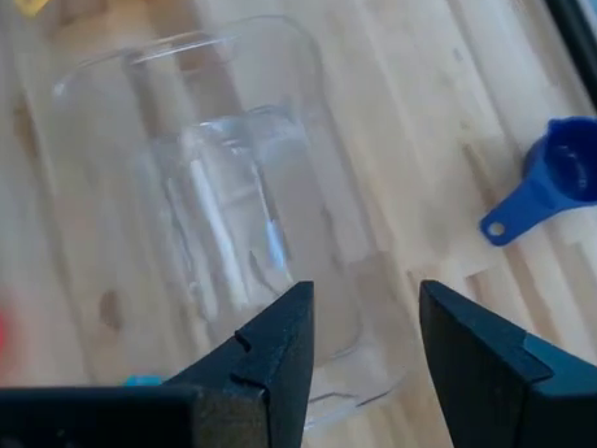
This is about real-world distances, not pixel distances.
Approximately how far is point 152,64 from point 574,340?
44.8cm

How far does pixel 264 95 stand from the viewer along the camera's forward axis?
1.269 feet

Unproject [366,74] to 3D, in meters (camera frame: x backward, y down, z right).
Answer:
(-0.390, -0.140, 0.064)

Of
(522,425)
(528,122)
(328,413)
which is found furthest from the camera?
(528,122)

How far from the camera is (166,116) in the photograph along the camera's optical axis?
1.257ft

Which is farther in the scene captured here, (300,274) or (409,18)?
(409,18)

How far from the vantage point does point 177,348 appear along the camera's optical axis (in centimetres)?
34.8

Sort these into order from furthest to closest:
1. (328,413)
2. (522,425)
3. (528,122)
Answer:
(528,122) > (328,413) > (522,425)

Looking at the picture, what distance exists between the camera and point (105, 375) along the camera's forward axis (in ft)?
1.13

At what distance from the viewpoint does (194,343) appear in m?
0.35

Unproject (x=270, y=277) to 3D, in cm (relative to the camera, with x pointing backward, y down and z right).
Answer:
(-35.7, 4.5, -2.2)

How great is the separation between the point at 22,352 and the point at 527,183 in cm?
42.5

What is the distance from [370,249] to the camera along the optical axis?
361 millimetres

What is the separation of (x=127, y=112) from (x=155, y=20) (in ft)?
0.31

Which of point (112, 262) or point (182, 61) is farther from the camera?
point (182, 61)

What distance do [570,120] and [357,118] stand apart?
17.9 cm

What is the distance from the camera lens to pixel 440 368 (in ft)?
0.29

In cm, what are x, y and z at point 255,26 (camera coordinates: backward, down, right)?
(-39.9, -18.5, -4.0)

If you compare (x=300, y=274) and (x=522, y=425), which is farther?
(x=300, y=274)

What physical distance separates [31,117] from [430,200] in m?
0.36

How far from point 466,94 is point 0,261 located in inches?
16.95

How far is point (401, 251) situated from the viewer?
0.36m

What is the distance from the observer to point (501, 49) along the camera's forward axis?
39.4 centimetres
